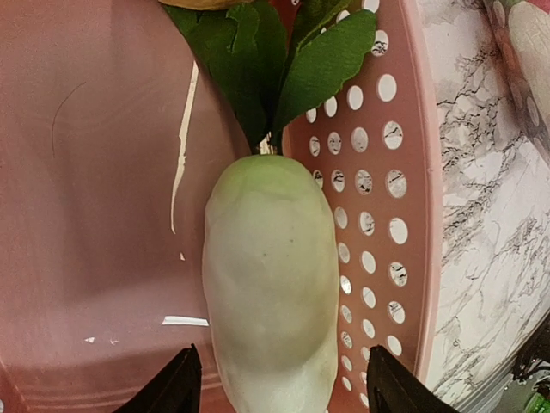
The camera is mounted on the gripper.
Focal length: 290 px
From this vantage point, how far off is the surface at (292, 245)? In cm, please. 9.3 centimeters
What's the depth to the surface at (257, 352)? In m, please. 0.095 meters
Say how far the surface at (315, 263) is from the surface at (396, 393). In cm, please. 5.0 centimeters
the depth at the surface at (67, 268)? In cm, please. 11.0 centimeters
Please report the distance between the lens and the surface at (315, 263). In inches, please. 3.9 inches
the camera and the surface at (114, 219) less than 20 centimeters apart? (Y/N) Y
